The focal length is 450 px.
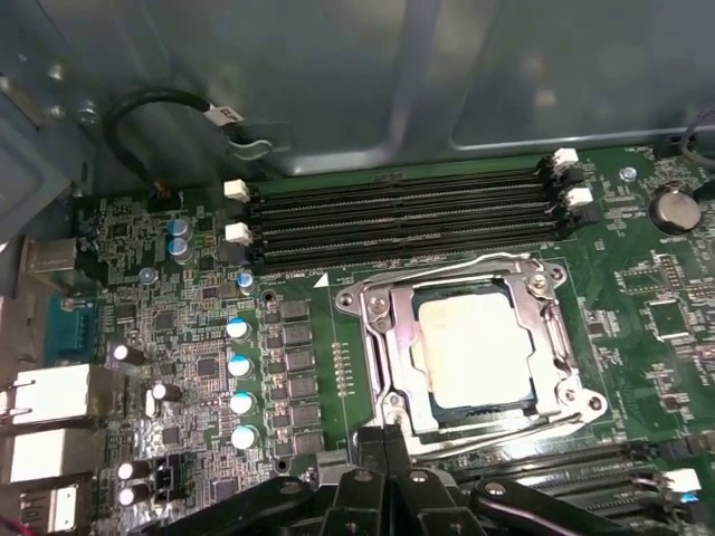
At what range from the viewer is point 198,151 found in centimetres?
18.2

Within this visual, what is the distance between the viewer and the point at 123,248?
19.1 cm

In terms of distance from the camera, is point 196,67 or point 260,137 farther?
point 260,137

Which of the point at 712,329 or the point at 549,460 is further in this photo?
the point at 712,329

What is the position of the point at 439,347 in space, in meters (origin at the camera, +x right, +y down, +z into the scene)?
(0.033, 0.030, 0.175)

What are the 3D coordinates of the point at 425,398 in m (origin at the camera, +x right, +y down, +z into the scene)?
(0.027, 0.048, 0.169)

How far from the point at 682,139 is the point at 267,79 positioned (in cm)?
19.4

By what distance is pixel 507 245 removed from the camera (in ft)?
0.653

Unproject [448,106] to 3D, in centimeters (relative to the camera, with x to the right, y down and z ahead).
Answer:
(3.8, -6.7, 17.9)

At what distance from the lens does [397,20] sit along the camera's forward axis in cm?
13.9

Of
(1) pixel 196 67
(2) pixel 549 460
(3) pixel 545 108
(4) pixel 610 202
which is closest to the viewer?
(1) pixel 196 67

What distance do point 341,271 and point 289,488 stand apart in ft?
0.338

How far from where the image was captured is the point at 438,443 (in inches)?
6.63

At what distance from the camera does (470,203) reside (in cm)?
20.3

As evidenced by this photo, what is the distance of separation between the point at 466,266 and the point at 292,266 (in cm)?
7.5

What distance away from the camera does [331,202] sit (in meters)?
0.202

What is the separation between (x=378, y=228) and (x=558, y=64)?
0.094m

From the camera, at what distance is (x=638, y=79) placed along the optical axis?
179 millimetres

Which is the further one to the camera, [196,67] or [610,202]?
[610,202]

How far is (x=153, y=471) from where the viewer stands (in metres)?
0.153

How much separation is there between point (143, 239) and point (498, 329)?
156mm

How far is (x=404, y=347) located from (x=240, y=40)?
123 mm

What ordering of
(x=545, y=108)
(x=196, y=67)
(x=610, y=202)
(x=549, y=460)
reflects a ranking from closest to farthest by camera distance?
(x=196, y=67), (x=549, y=460), (x=545, y=108), (x=610, y=202)
